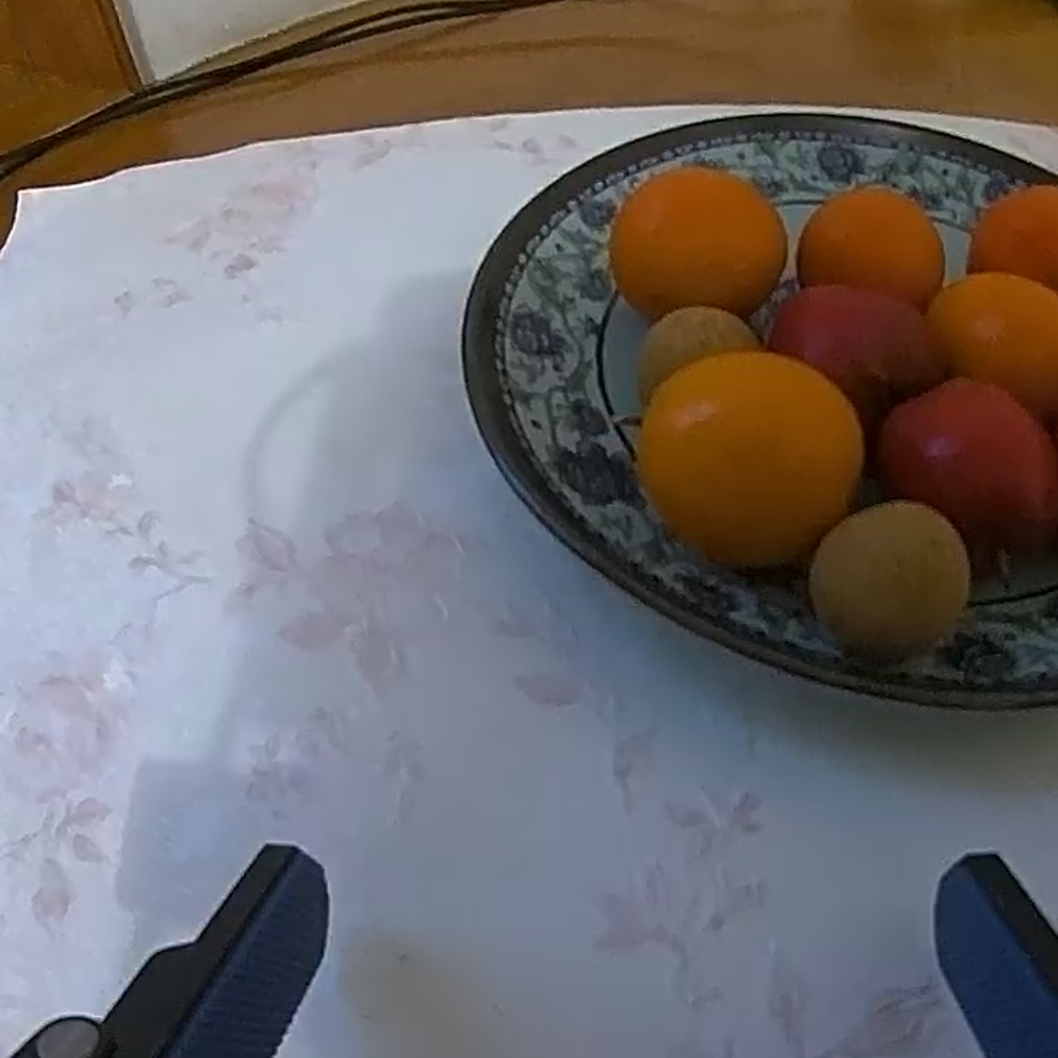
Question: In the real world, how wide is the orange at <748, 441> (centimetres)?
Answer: 3.5

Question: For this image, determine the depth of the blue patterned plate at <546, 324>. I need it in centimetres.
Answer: 17.9

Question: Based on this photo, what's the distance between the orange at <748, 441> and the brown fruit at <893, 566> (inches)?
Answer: 1.1

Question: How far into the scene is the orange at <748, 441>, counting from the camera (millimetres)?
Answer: 129

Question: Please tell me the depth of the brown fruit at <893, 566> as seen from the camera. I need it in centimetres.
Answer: 12.2

